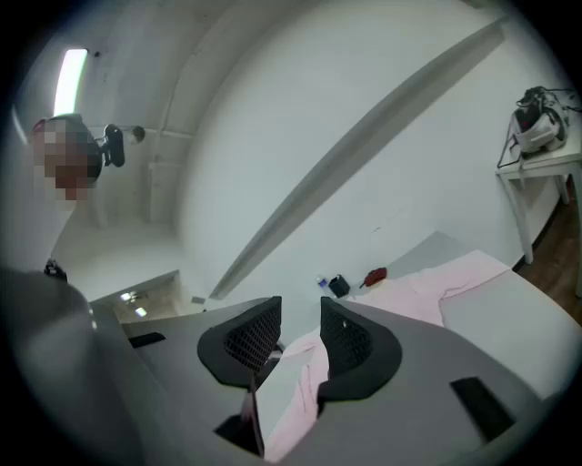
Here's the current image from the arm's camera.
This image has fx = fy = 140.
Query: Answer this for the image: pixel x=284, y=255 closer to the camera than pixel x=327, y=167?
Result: No
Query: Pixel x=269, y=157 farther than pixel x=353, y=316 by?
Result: 712 mm
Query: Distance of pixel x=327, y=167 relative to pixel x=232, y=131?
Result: 781 mm
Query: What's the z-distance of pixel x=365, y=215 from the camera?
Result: 773 mm
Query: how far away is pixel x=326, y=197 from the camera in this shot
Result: 844 mm
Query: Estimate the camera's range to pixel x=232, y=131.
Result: 863 mm
